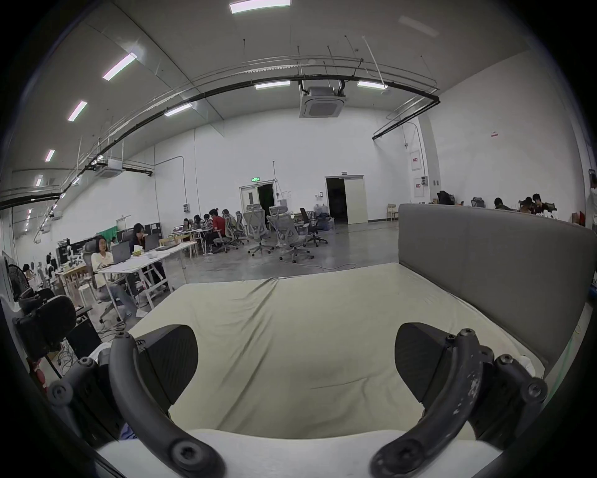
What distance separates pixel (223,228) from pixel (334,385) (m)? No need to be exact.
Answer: 4.8 m
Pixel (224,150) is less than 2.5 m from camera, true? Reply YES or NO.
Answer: NO
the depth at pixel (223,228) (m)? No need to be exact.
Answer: 4.7 m
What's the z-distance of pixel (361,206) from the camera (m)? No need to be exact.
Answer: 7.0 m
